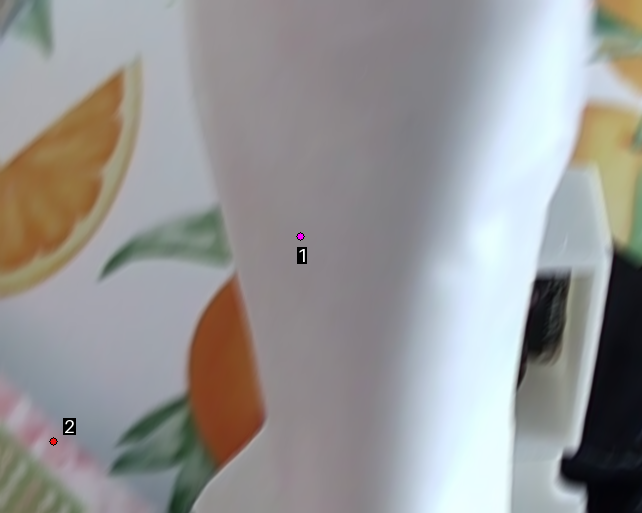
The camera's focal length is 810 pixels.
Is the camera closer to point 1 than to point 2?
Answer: Yes.
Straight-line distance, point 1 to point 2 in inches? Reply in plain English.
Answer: distance from point 1 to point 2 is roughly 29 inches
